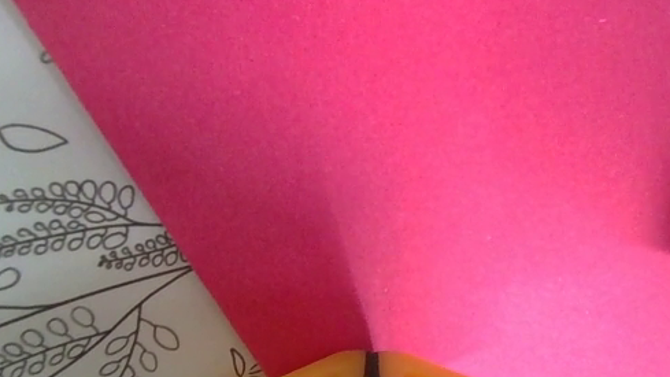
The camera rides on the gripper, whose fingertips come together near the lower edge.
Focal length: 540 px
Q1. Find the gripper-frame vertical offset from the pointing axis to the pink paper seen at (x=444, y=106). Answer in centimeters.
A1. up: 4.4 cm

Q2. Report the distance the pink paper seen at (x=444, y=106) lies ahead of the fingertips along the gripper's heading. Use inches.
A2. ~0.6 in

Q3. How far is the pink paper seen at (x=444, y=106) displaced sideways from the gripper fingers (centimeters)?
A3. right: 1.2 cm

